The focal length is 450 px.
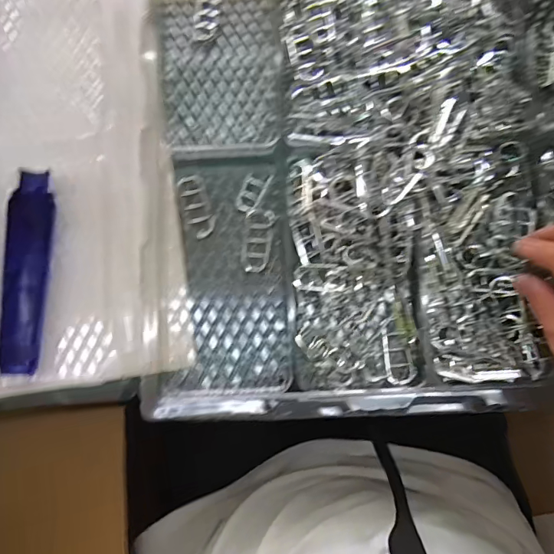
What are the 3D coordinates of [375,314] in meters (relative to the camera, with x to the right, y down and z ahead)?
(0.081, 0.031, 0.373)

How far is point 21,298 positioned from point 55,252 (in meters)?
0.046

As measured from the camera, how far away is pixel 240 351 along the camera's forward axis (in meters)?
0.365

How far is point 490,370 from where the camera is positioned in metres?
0.349

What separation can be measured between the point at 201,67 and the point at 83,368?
28.5 cm

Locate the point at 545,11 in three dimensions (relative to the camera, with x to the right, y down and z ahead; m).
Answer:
(0.244, -0.242, 0.427)

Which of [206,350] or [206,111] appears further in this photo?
[206,111]

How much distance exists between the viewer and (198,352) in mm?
367

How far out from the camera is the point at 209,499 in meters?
0.465

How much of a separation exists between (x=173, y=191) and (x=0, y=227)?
0.144 meters

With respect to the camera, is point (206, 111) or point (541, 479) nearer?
point (206, 111)

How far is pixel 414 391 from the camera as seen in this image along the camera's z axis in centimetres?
33.5

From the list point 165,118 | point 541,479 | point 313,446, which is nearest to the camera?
point 165,118

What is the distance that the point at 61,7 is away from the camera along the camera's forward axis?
42.3cm

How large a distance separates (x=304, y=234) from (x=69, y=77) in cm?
25.2

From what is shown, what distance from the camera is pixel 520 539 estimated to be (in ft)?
1.362

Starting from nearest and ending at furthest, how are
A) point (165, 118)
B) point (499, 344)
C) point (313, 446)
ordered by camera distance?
point (499, 344)
point (165, 118)
point (313, 446)

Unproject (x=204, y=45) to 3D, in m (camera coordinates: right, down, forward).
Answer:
(-0.066, -0.211, 0.417)

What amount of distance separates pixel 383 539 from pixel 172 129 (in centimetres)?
37.3

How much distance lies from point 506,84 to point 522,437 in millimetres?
655

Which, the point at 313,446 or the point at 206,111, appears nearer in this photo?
the point at 206,111

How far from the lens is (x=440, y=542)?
0.341 metres

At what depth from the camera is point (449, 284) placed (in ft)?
1.217
